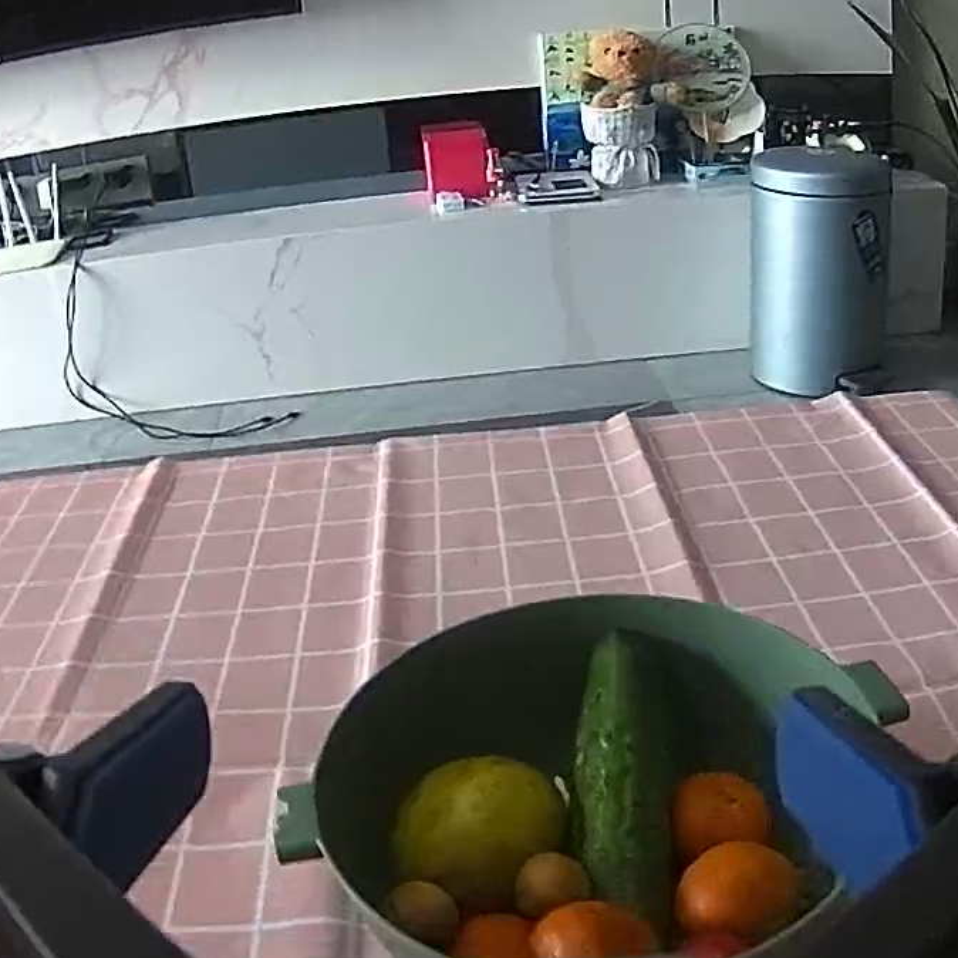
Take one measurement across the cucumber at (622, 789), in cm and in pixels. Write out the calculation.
Actual size ≈ 3.8 cm
Endpoints: (570, 787), (674, 791)
Size in pixels = √((674 - 570)² + (791 - 787)²) = 104 px
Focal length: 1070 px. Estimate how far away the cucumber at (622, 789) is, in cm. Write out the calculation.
Depth = focal length × actual size / size in pixels = 1070 × 3.8 / 104 = 39.1 cm
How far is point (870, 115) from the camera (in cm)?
207.9
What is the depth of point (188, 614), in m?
0.587
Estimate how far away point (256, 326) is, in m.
1.892
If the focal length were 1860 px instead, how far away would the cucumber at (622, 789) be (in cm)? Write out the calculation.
Depth = focal length × actual size / size in pixels = 1860 × 3.8 / 104 = 68.0 cm
